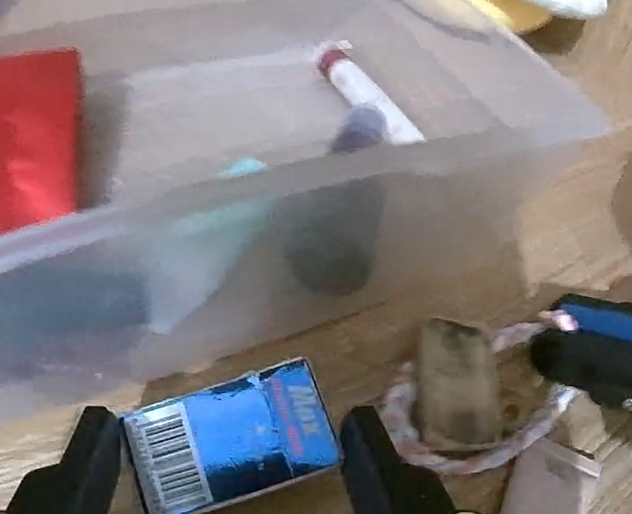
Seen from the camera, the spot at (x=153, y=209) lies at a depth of 8.8 centimetres.
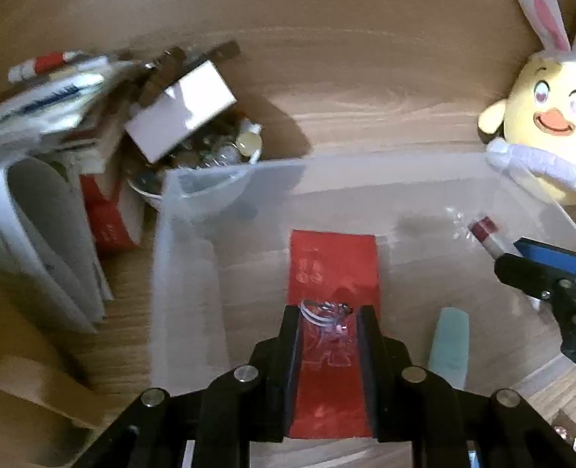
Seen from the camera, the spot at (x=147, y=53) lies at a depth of 20.5 centimetres.
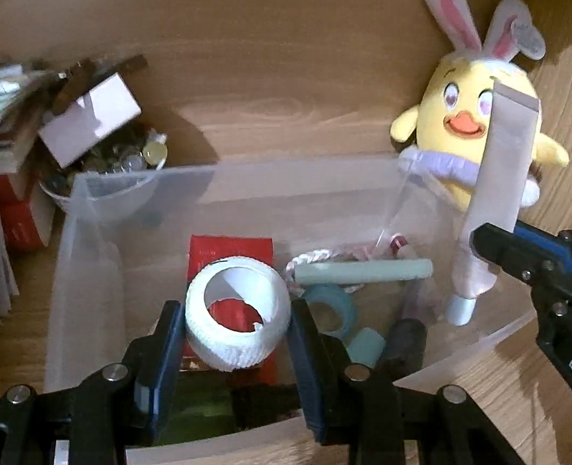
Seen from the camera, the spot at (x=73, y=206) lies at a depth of 15.0 centimetres.
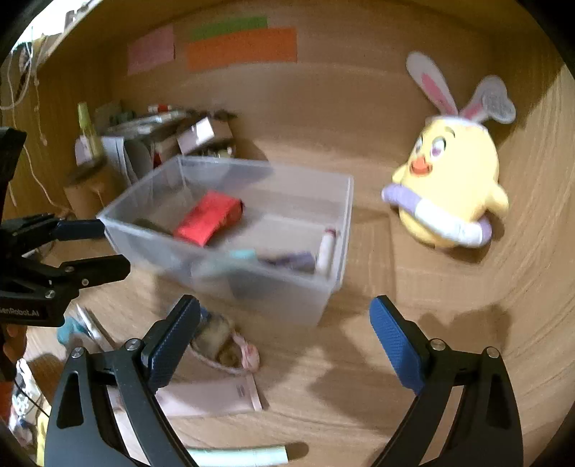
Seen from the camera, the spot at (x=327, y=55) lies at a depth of 24.6 centimetres.
